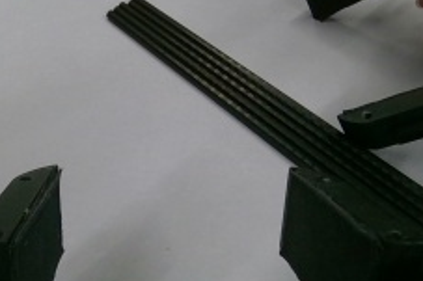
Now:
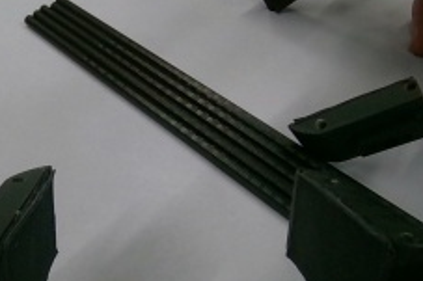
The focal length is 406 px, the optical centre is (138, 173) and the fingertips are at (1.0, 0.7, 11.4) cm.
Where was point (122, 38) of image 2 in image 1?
[189, 34]
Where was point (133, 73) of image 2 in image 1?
[201, 65]
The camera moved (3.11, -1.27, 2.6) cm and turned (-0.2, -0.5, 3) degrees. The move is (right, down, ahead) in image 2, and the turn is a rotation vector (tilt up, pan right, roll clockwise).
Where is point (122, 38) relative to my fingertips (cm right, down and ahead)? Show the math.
Match in image 1: (189, 34)
Lens distortion: small
Corrected for the turn = (189, 34) rotated by (0.2, 0.5, -3) degrees = (185, 30)
Parallax in x = 185 - 122 = 63 px
Pixels from centre = 185 - 138 = 47 px
Depth = (focal length * move right - pixels from centre * move ahead) / parallax = (406 * 3.11 - 47 * 2.6) / 63 = (1262.66 - 122.2) / 63 = 1140.46 / 63 = 18.1 cm
Right of the camera = (x - centre x) * depth / focal length = (122 - 138) * 18.1 / 406 = -0.7 cm
Down from the camera = (y - centre y) * depth / focal length = (38 - 173) * 18.1 / 406 = -6.0 cm
Offset = (right, down, depth) - fingertips = (-0.7, -6.0, 18.1) - (1.0, 0.7, 11.4) = (-1.7, -6.7, 6.7) cm
Is that point where the fingertips would close? no
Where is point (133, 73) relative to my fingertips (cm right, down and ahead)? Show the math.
Match in image 1: (201, 65)
Lens distortion: small
Corrected for the turn = (201, 65) rotated by (0.2, 0.5, -3) degrees = (199, 60)
Parallax in x = 199 - 133 = 66 px
Pixels from centre = 199 - 138 = 61 px
Depth = (focal length * move right - pixels from centre * move ahead) / parallax = (406 * 3.11 - 61 * 2.6) / 66 = (1262.66 - 158.6) / 66 = 1104.06 / 66 = 16.7 cm
Right of the camera = (x - centre x) * depth / focal length = (133 - 138) * 16.7 / 406 = -0.2 cm
Down from the camera = (y - centre y) * depth / focal length = (73 - 173) * 16.7 / 406 = -4.1 cm
Offset = (right, down, depth) - fingertips = (-0.2, -4.1, 16.7) - (1.0, 0.7, 11.4) = (-1.2, -4.8, 5.3) cm
Is that point where the fingertips would close? no
